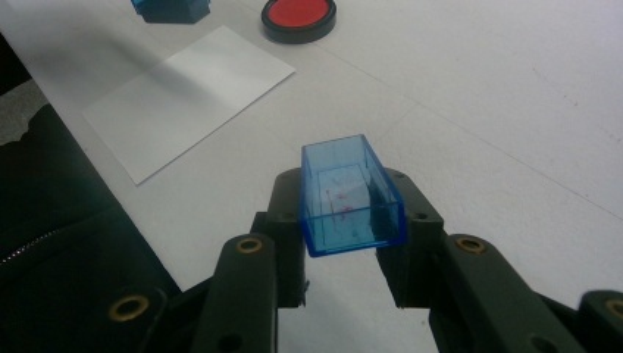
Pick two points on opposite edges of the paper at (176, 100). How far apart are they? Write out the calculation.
True size ≈ 14.6 cm
Edges: (110, 148), (254, 46)
Size in pixels = √((254 − 110)² + (148 − 46)²) = 176 px
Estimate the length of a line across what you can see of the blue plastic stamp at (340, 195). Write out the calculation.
True size ≈ 2.4 cm
Edges: (302, 201), (395, 187)
Size in pixels = √((395 − 302)² + (201 − 187)²) = 94 px
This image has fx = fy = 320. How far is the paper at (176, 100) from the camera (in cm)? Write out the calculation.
Distance = focal length × true size / size in pixels = 320 × 14.6 / 176 = 26.5 cm
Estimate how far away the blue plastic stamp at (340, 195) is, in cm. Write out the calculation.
Distance = focal length × true size / size in pixels = 320 × 2.4 / 94 = 8.2 cm
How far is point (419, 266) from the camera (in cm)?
7.6
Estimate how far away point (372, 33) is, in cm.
28.4
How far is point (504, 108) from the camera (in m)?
0.23
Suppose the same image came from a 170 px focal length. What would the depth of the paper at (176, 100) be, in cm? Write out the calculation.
Distance = focal length × true size / size in pixels = 170 × 14.6 / 176 = 14.1 cm
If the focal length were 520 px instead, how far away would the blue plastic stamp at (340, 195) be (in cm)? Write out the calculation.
Distance = focal length × true size / size in pixels = 520 × 2.4 / 94 = 13.3 cm
